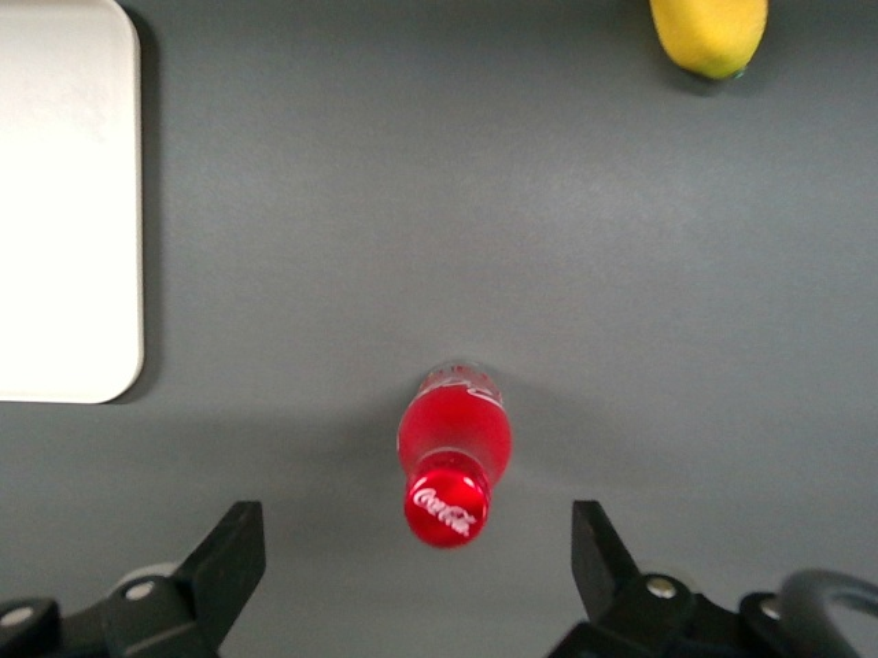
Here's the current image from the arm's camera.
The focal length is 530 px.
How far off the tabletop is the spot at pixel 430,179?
Its height is 0.0 centimetres.

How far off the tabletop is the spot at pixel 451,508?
It's 17.4 centimetres up.

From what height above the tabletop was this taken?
It's 34.2 centimetres up.

